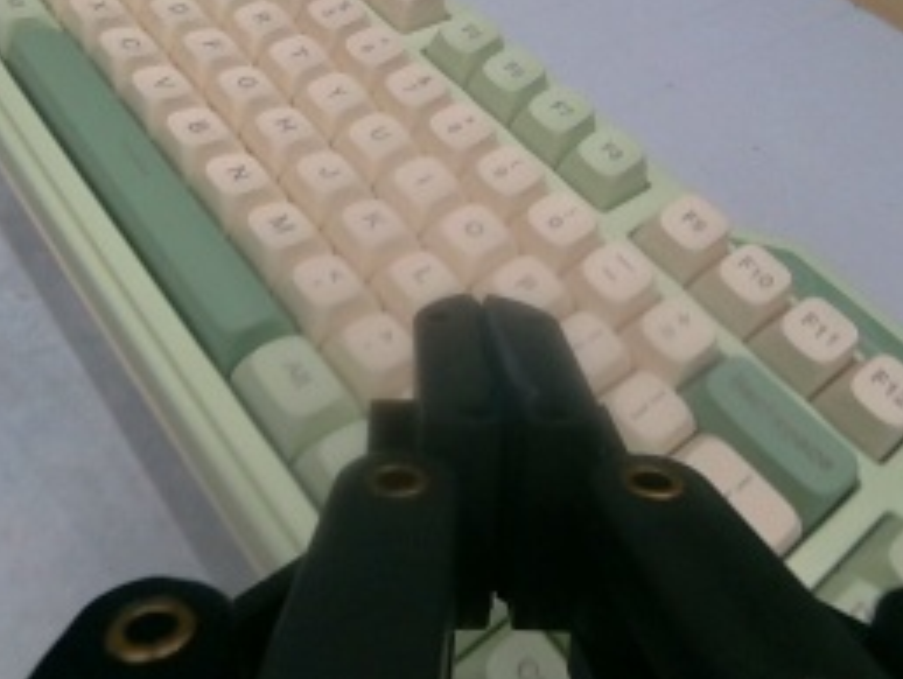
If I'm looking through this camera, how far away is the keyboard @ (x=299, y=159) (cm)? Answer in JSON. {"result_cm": 18.8}
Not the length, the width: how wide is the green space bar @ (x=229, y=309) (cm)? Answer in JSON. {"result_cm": 1.7}
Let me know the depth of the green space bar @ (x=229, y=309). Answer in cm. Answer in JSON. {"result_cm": 15.6}
